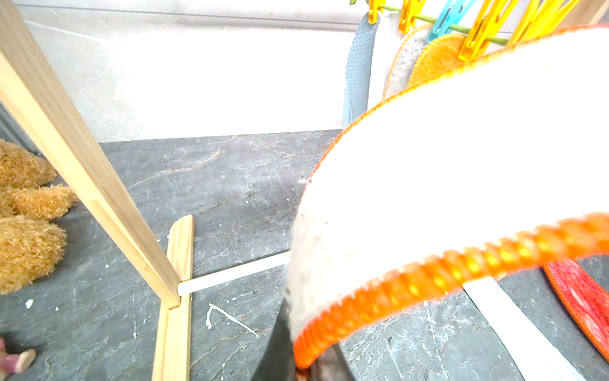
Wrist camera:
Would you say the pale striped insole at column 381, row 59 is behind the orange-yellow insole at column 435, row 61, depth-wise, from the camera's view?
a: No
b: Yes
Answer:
b: Yes
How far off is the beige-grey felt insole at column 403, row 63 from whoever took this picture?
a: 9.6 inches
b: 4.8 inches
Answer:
a: 9.6 inches
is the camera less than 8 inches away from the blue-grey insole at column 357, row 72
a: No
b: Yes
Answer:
a: No
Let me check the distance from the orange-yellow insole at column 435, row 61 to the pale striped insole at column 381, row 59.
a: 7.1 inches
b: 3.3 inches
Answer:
b: 3.3 inches
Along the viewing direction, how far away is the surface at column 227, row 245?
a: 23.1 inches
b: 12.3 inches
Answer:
b: 12.3 inches
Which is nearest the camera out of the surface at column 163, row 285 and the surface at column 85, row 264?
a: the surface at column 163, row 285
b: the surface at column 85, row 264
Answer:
a: the surface at column 163, row 285
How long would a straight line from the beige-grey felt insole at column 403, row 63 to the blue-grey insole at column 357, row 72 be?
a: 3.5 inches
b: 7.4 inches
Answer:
a: 3.5 inches
